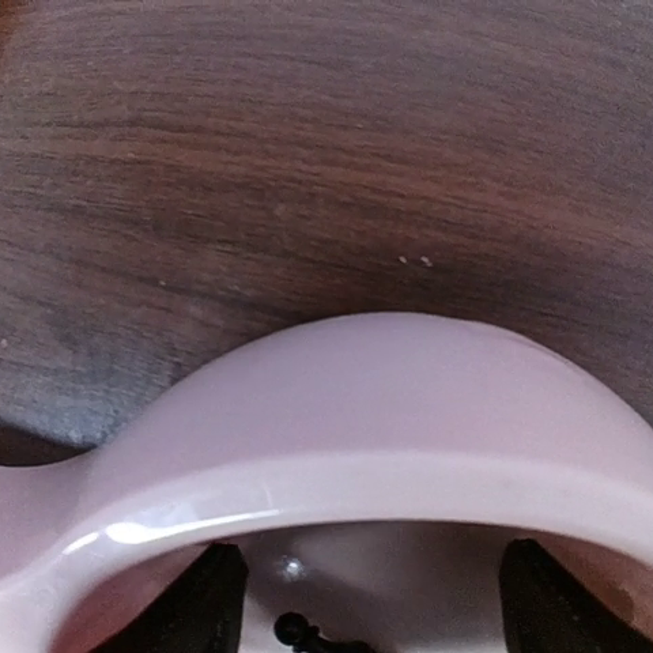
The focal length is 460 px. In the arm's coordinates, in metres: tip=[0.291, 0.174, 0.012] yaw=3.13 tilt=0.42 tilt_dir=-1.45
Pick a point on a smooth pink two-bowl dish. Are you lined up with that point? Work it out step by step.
Smooth pink two-bowl dish: pixel (372, 452)
Where the gripper would land: (373, 566)
Offset right in the picture: about 0.004 m
Offset up in the picture: about 0.041 m
Picture right, in the arm's axes = (cos(yaw), sin(yaw)) = (cos(3.13), sin(3.13)) = (-1.000, 0.012)
Picture up, in the arm's axes = (-sin(yaw), cos(yaw)) = (-0.012, -1.000)
Move = offset right * picture right + offset up * picture up = 0.004 * (-1.000, 0.012) + 0.041 * (-0.012, -1.000) = (-0.004, -0.041) m
Target = tip + move = (0.291, 0.174) + (-0.004, -0.041) = (0.287, 0.133) m
Distance to move = sqrt((-0.004)^2 + (-0.041)^2) = 0.041 m
Lined up (within 0.02 m)? 0.041 >= 0.02, so no
